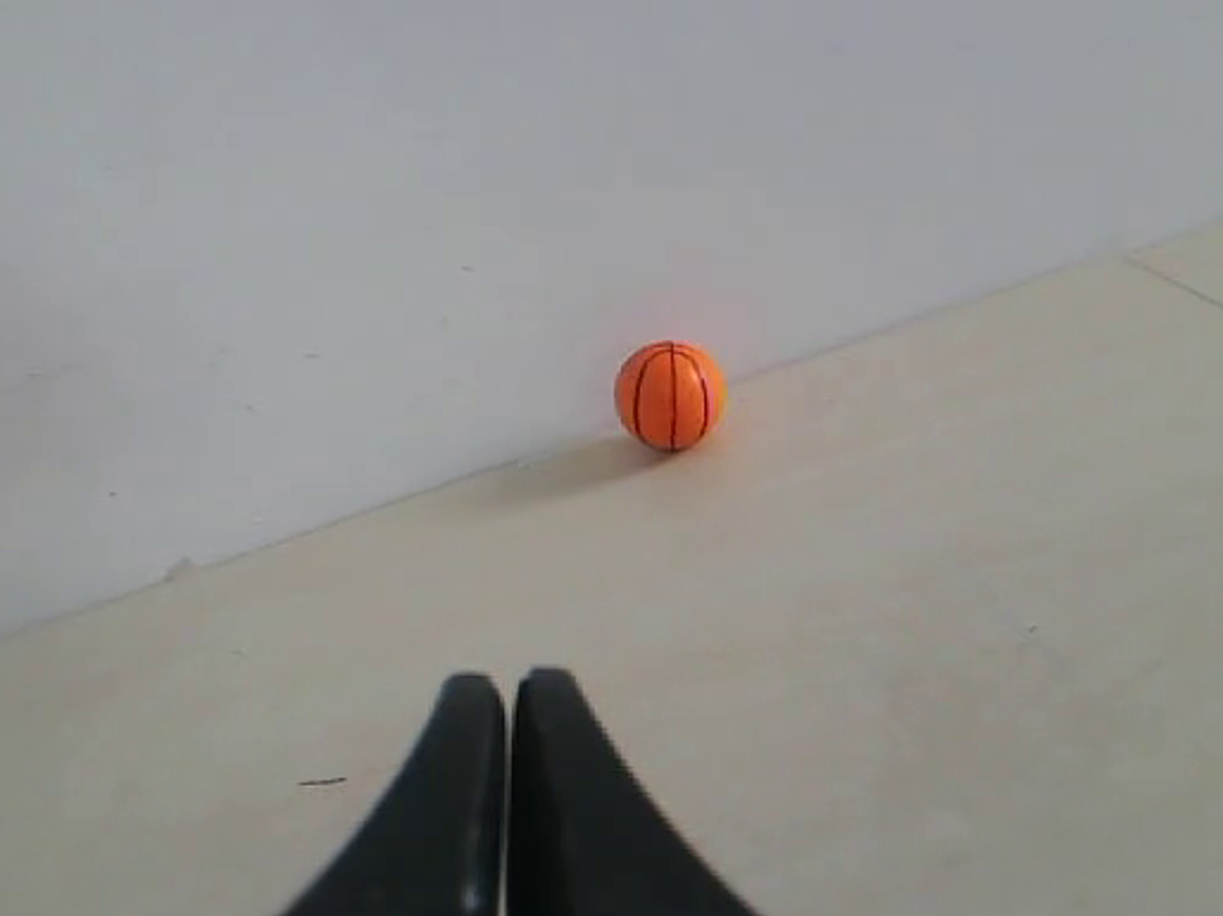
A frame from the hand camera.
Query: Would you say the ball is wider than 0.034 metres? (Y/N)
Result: Y
